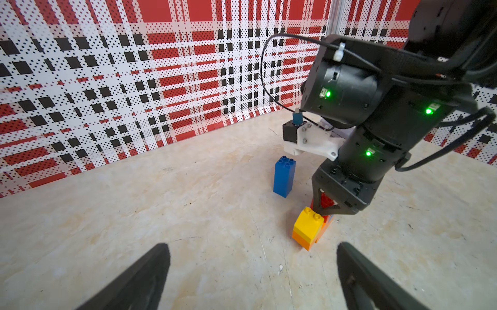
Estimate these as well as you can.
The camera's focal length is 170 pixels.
end effector lateral offset to the tall blue lego brick at pixel <285, 165>:
right 6.8 centimetres
the yellow brick at pixel <309, 222> horizontal offset from tool tip:
right 9.0 centimetres
viewer distance to the yellow brick at pixel <309, 222>:
26.8 centimetres
forward reach from the jaw tips to the tall blue lego brick at pixel <285, 165>:
23.4 centimetres
